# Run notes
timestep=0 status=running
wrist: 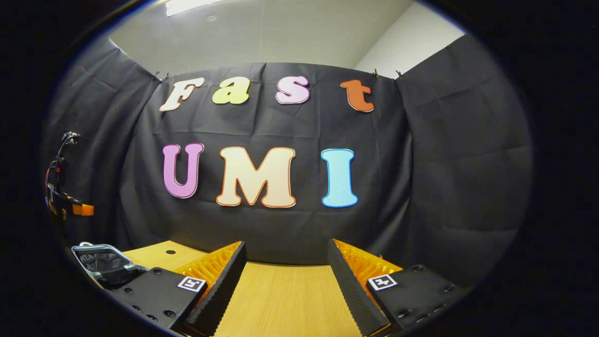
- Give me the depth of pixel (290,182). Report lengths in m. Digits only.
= 0.712
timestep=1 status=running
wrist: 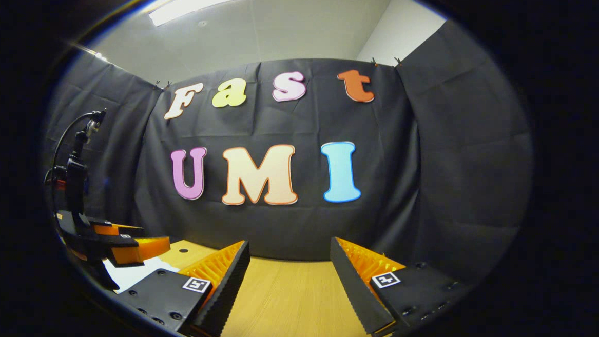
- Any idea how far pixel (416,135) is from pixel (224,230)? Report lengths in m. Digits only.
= 1.153
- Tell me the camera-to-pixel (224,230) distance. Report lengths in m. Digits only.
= 0.694
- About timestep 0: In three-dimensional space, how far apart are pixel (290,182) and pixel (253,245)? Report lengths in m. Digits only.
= 0.378
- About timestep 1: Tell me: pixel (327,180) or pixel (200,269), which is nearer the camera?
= pixel (200,269)
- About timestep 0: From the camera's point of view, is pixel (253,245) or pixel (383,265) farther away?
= pixel (253,245)
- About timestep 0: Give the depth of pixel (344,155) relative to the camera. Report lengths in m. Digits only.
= 0.759
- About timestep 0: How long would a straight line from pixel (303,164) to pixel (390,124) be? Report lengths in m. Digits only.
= 0.583
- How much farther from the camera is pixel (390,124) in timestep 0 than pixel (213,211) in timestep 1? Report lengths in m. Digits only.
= 0.118
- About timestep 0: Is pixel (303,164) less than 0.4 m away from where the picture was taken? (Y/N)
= N
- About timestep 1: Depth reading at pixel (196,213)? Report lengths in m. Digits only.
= 0.701
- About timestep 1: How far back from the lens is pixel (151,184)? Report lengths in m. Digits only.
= 0.722
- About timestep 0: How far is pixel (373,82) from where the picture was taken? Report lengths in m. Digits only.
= 0.902
